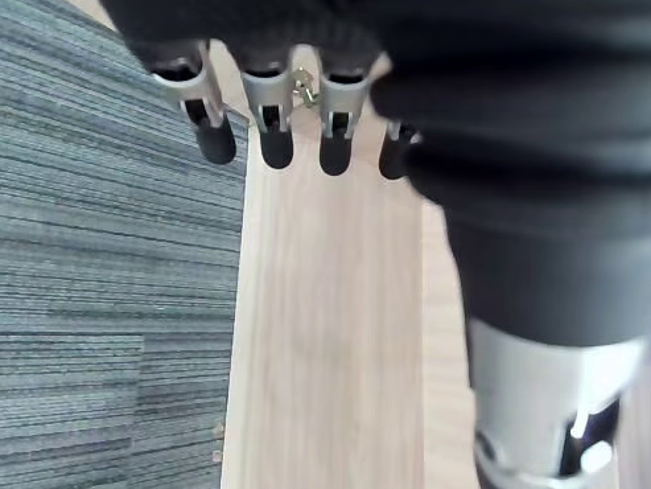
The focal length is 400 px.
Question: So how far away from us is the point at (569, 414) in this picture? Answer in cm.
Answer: About 6.3 centimetres

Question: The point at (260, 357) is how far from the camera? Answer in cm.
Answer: About 50.2 centimetres

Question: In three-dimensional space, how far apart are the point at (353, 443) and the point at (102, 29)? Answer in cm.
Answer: About 64.1 centimetres

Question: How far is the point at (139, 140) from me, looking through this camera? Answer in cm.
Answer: About 50.2 centimetres

